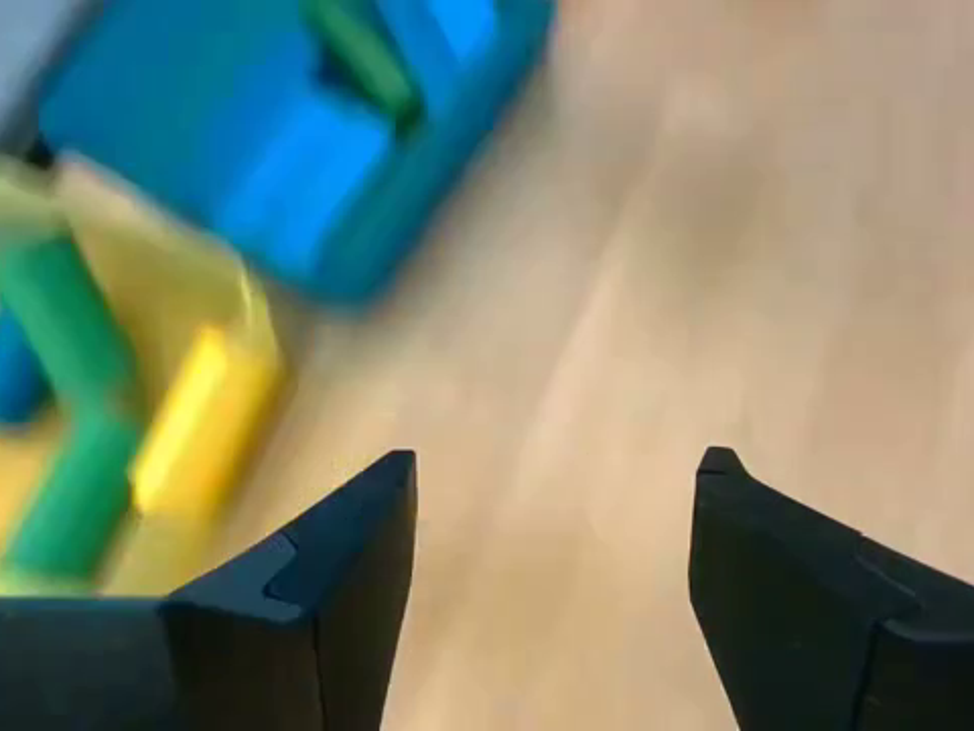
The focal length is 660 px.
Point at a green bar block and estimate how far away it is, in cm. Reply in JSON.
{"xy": [65, 535], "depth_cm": 22.1}
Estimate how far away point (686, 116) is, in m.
0.280
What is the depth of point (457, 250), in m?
0.271
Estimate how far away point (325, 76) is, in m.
0.278
